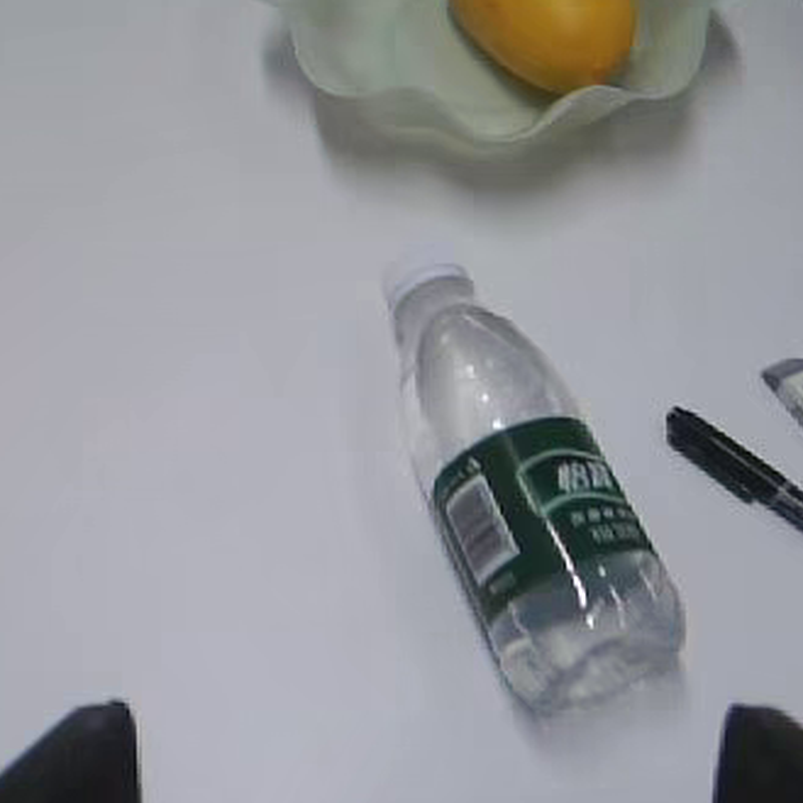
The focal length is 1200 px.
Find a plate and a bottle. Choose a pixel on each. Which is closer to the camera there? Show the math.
Plate: pixel (396, 54), depth ≈ 53.6 cm
Bottle: pixel (540, 518), depth ≈ 34.9 cm
Compare the depths: 34.9 < 53.6
Closer to the camera: bottle
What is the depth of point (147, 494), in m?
0.42
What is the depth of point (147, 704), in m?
0.38
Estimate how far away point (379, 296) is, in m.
0.47
